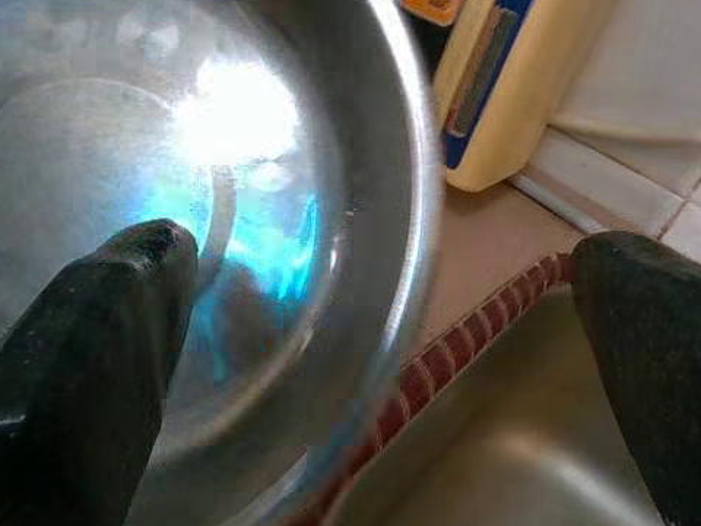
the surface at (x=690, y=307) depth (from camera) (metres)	0.07
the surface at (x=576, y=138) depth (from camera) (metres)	0.44
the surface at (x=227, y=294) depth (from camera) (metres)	0.13
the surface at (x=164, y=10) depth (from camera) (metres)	0.13
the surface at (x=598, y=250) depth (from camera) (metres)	0.09
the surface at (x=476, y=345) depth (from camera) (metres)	0.27
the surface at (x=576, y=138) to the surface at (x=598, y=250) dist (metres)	0.39
